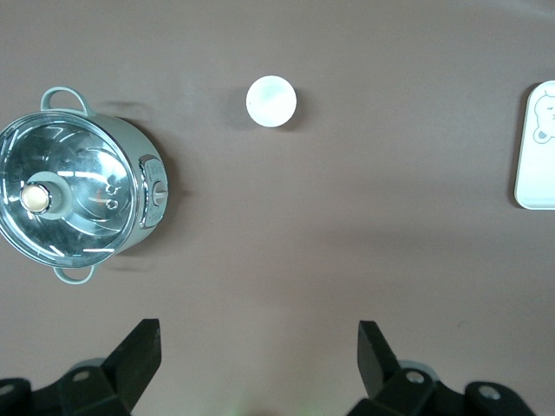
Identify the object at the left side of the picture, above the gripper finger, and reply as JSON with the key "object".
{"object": "cooking pot with a glass lid"}

What distance separates the spot at pixel (357,279) from the camera (mm)? A rough figure will do. Number only.
656

Distance of the spot at pixel (205,390) relative to the grey-green pot @ (74,195) (mm)? A rough figure will do. Number only.
488

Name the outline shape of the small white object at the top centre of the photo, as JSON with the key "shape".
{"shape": "circle"}

Taking depth into account, what's the distance between the spot at pixel (148,327) and the spot at pixel (525,342) (mm)? A rough figure will do. Number only.
785

is the grey-green pot @ (74,195) more distant from the lens than the spot at pixel (205,390)
Answer yes or no.
no

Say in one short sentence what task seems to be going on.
A two-fingered gripper is positioned over a surface with a few objects on it, but the exact task isn't clear.

